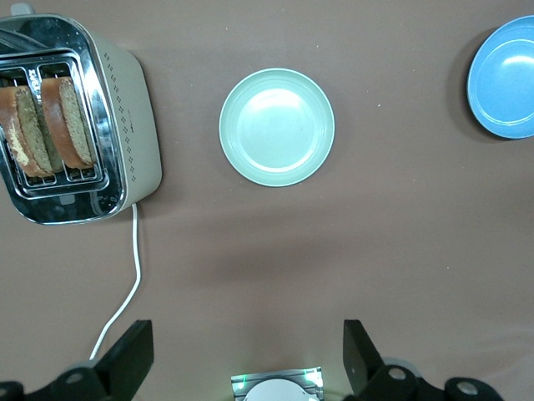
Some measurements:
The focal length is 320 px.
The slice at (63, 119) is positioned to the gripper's left.
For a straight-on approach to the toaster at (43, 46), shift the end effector 9.9 inches to the left and 8.9 inches up.
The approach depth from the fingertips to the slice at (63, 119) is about 8.0 inches.
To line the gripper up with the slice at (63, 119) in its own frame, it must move 5.5 inches up.
